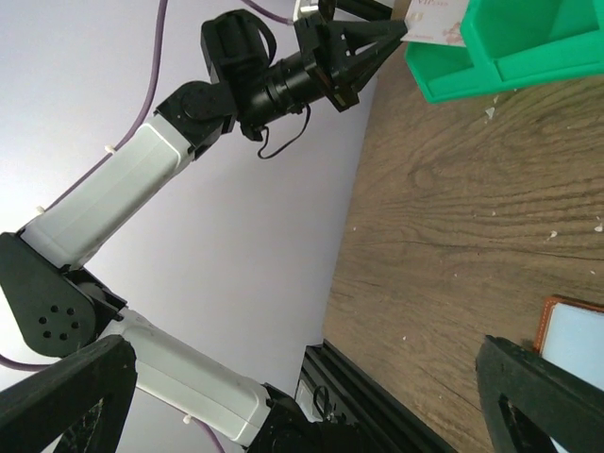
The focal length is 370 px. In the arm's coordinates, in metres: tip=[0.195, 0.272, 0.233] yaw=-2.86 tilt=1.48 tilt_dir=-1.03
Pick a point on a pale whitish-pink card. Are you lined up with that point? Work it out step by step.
Pale whitish-pink card: pixel (432, 21)
Where the gripper would land if lowered straight down: right of the image
Error right in the image ≈ 0.046 m, after correcting for the viewing angle (in raw pixels, the point is left of the landing spot)
Error up in the image ≈ 0.365 m
Image right, in the arm's axes = (cos(yaw), sin(yaw)) = (cos(-2.86), sin(-2.86)) = (-0.961, -0.278)
Image up, in the arm's axes = (-sin(yaw), cos(yaw)) = (0.278, -0.961)
Move = error right × image right + error up × image up = 0.046 × (-0.961, -0.278) + 0.365 × (0.278, -0.961) = (0.057, -0.364) m
Goal = tip + move = (0.195, 0.272) + (0.057, -0.364) = (0.252, -0.092) m
Distance to move = √(0.057² + (-0.364)²) = 0.368 m
Lined up (within 0.02 m)? 0.368 ≥ 0.02, so no
